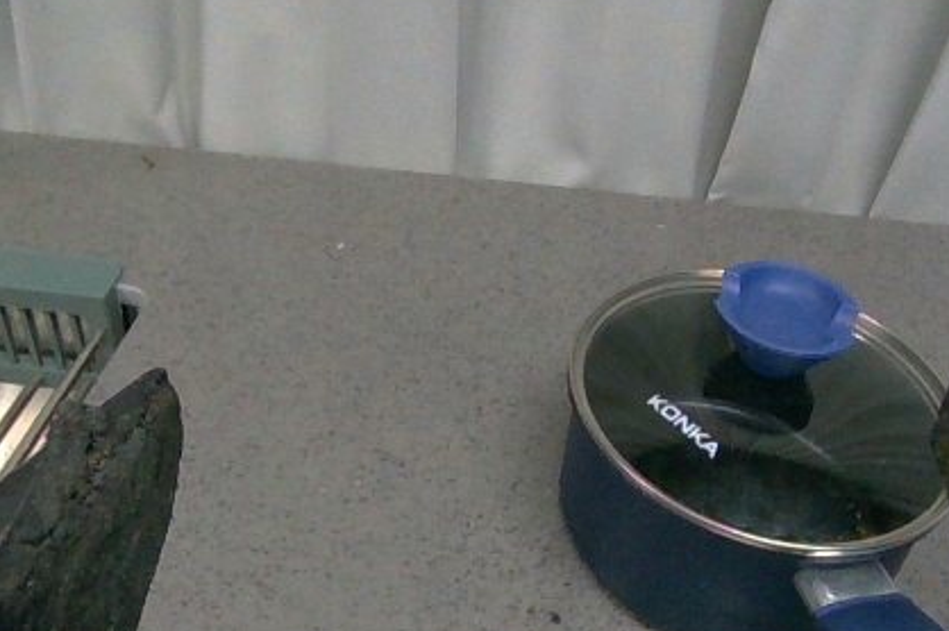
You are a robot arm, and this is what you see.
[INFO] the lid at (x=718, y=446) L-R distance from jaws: Right by 0.093 meters
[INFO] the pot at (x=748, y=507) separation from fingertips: 0.274 meters
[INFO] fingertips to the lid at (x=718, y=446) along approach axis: 0.197 meters
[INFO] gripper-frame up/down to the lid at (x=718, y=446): Down by 0.190 meters
